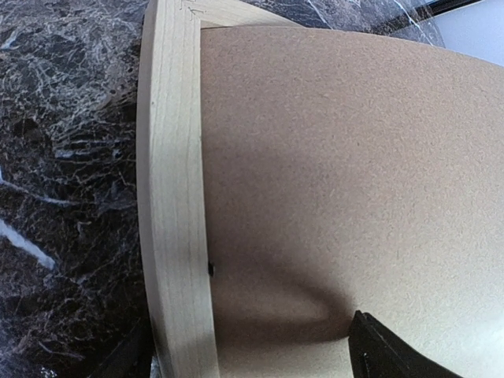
left-right and up-down from the tool axis to the brown backing board at (354, 147): Right: 41 millimetres and up: 61 millimetres
left-right and up-down from the tool axis to the white strip at (11, 231): Left: 87 millimetres and up: 44 millimetres
fingers to the brown backing board at (354, 147) forward along the tool axis: 37 millimetres
